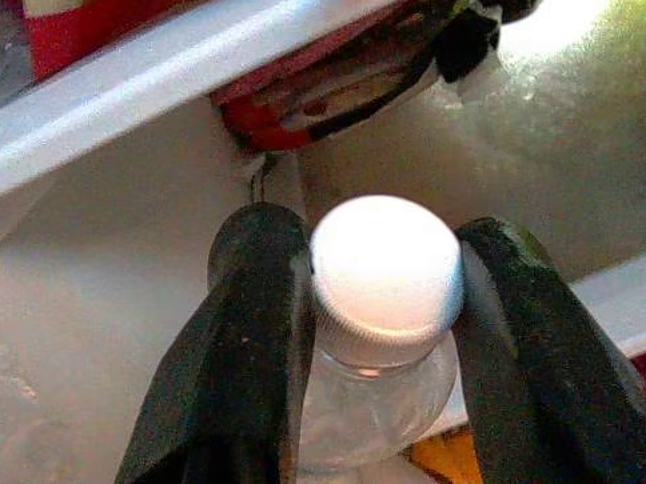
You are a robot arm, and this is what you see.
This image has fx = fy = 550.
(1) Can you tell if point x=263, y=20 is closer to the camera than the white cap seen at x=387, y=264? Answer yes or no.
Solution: no
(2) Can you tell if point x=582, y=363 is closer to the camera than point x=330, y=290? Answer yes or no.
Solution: yes
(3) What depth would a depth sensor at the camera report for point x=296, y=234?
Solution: ~8.9 cm
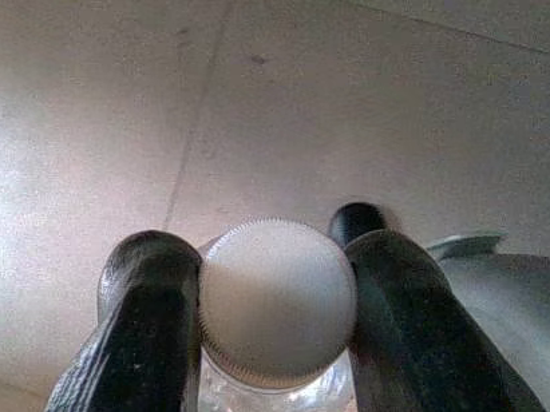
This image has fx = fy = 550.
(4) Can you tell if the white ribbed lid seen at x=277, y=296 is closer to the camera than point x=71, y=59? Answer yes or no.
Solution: yes
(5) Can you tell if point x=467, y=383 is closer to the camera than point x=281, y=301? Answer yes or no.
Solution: yes
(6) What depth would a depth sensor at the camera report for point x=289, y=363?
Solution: ~8.6 cm
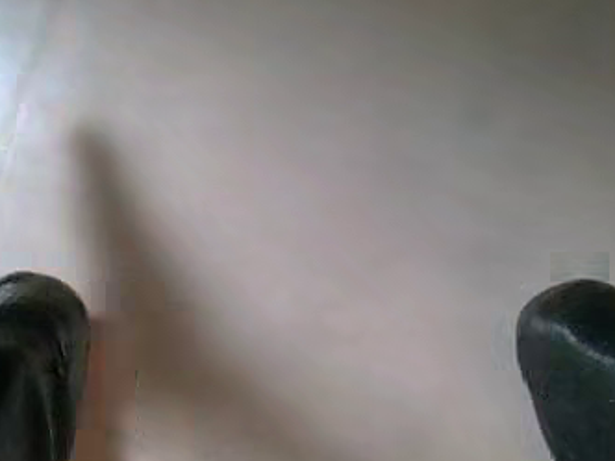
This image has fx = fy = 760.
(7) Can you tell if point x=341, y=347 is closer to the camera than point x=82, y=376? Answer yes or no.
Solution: no
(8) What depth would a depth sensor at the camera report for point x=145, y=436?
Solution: ~58.1 cm
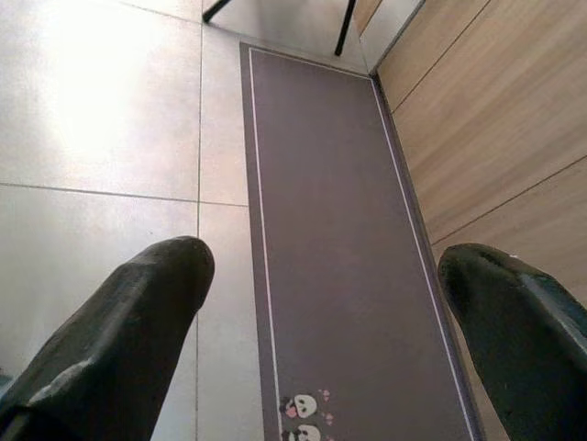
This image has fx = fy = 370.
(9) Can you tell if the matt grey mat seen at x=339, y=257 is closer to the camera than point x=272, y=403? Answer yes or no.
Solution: no
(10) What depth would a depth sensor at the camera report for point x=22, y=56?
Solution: ~83.8 cm
